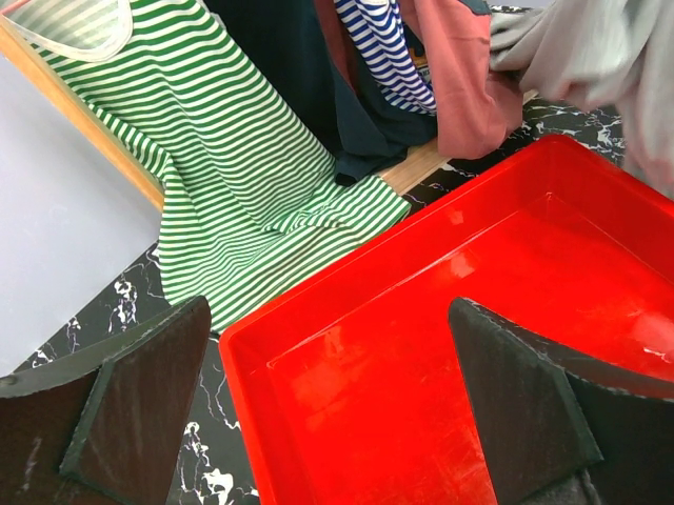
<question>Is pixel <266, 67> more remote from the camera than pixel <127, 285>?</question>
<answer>no</answer>
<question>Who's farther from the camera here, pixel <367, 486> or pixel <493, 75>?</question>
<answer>pixel <493, 75></answer>
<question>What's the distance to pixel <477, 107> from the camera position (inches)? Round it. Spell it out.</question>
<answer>seventeen inches</answer>
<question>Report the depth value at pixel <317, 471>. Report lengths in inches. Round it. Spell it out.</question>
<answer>sixteen inches</answer>
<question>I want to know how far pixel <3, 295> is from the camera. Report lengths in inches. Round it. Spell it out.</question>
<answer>twenty-three inches</answer>
